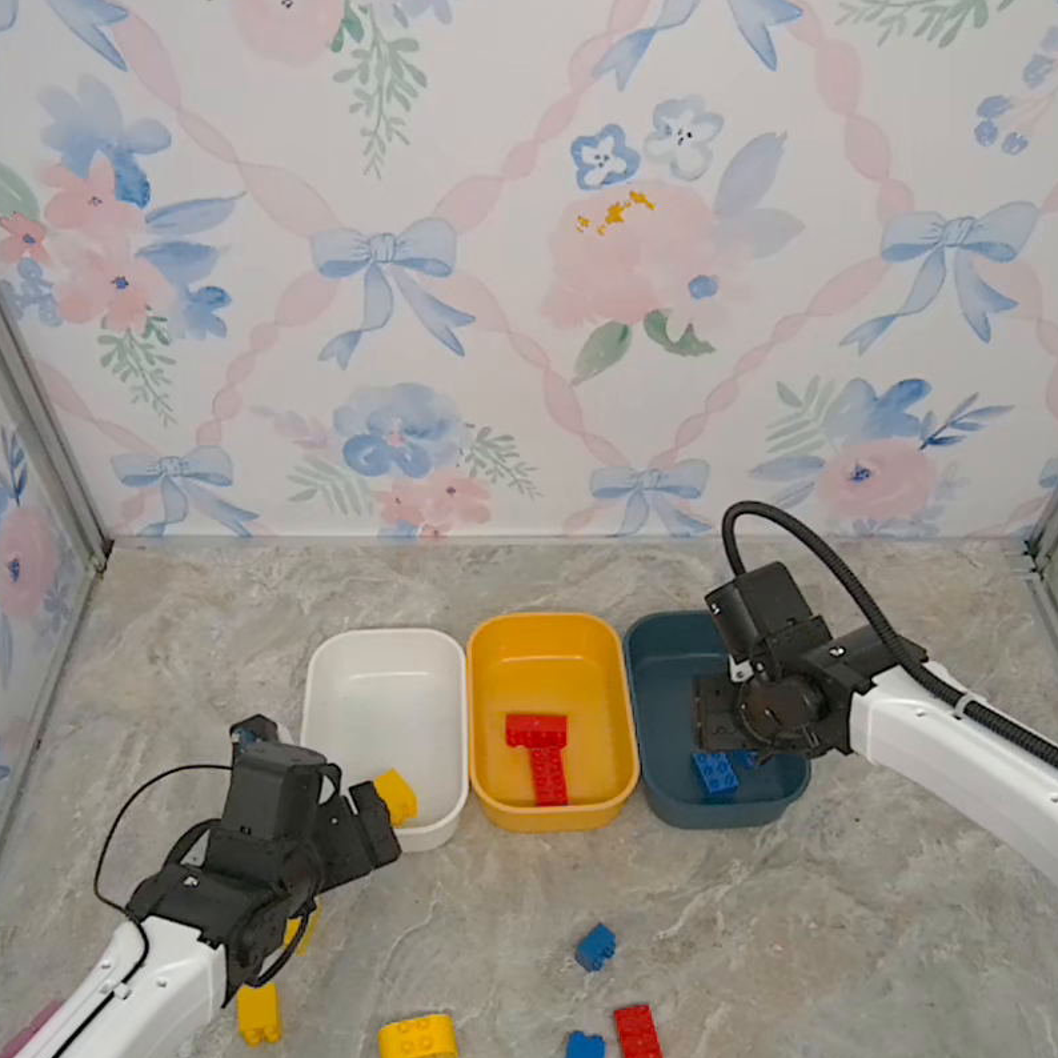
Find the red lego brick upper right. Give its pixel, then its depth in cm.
(523, 729), 102.8 cm
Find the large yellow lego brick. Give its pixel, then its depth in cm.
(424, 1042), 82.1 cm
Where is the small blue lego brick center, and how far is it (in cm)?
(600, 942), 89.7 cm
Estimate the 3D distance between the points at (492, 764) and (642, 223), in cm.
55.5
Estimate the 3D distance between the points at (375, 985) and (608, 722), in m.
0.356
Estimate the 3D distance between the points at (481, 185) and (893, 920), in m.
0.788
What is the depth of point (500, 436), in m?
1.156
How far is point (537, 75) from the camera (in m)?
0.862
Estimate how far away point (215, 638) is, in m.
1.140
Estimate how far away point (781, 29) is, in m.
0.833
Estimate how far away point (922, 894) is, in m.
0.943
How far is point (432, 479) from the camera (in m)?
1.196
